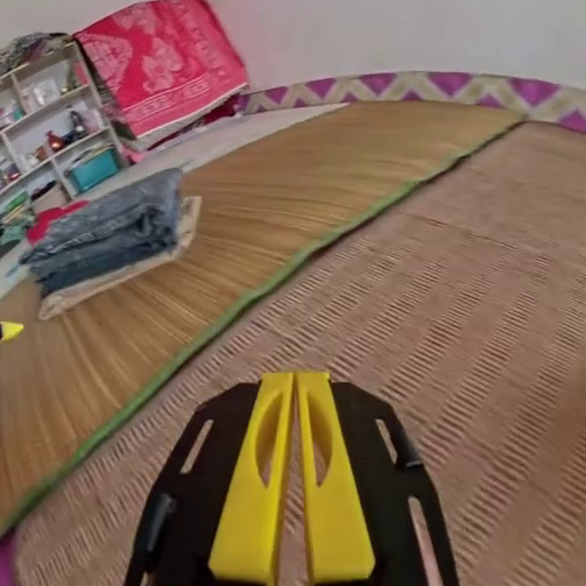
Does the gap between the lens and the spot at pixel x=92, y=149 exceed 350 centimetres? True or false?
False
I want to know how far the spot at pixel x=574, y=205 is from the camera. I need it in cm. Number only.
54.6
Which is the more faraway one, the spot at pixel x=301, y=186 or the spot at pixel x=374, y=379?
spot at pixel x=301, y=186
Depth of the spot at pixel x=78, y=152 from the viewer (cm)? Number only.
200.3
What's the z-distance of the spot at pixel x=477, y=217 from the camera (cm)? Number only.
55.7
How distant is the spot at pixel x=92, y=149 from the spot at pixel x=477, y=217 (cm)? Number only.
248.9
